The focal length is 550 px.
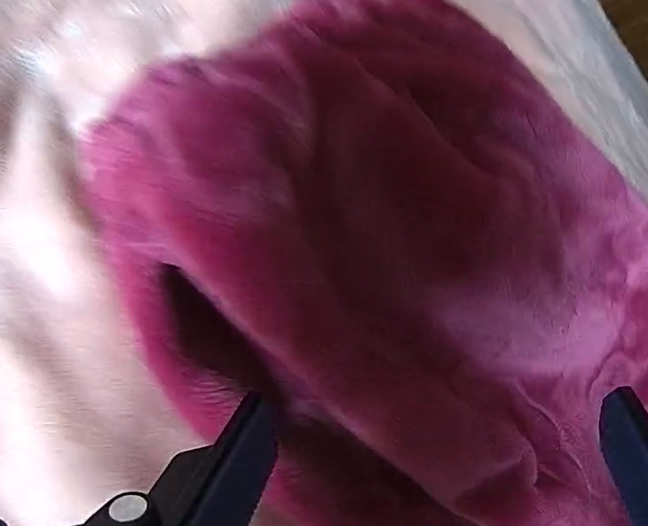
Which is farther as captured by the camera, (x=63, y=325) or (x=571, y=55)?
(x=571, y=55)

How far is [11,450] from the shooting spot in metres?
0.134

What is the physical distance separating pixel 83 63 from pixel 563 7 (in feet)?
1.621

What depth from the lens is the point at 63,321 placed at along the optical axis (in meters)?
0.158

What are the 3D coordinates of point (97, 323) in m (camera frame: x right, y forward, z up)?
(-0.073, 0.163, -0.019)

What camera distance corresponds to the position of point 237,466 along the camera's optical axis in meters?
0.095

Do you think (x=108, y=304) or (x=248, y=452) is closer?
(x=248, y=452)

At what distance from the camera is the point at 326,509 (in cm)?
16.2

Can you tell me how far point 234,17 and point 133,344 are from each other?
0.509ft

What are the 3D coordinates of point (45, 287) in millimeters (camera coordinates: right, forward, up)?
(-90, 158, -8)

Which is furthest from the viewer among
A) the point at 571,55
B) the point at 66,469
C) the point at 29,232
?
the point at 571,55

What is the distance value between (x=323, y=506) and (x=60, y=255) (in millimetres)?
115

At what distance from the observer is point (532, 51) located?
1.380 feet

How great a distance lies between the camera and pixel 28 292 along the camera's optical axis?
15.5 centimetres

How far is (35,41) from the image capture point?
0.176m

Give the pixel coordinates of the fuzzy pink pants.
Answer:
(430,289)

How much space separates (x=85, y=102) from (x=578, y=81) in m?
0.452

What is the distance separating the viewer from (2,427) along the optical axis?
135 millimetres
